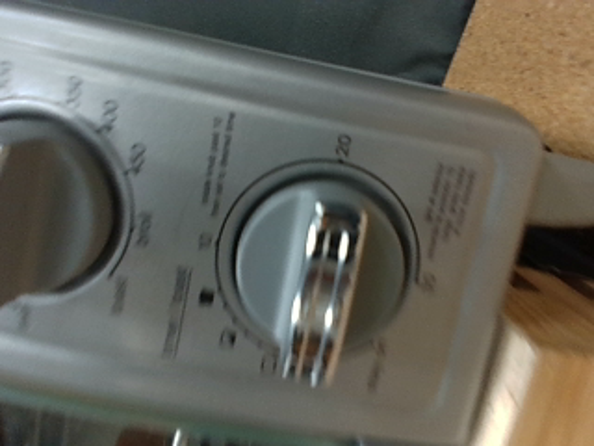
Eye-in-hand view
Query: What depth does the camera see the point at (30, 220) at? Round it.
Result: Around 11 centimetres.
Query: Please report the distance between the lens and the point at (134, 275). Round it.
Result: Around 12 centimetres.
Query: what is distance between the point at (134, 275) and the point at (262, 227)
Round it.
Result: Around 3 centimetres.
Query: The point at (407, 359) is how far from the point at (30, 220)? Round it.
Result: Around 8 centimetres.
